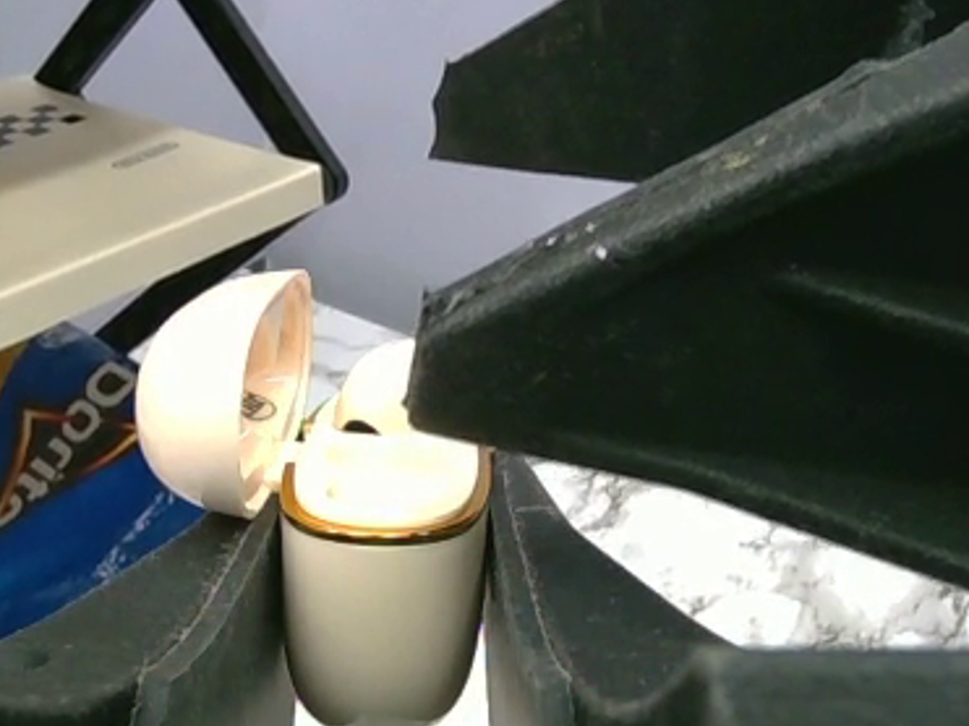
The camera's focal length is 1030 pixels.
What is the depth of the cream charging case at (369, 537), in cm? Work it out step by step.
True size ≈ 5.0 cm
Edge pixels: (212, 291), (463, 683)
Size in the image = sqrt((463 - 212)^2 + (683 - 291)^2) = 465 px
Depth = focal length * true size / size in the image = 1030 * 5.0 / 465 = 11.1 cm
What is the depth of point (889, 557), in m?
0.097
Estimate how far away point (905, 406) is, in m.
0.094
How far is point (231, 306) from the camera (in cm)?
11.1
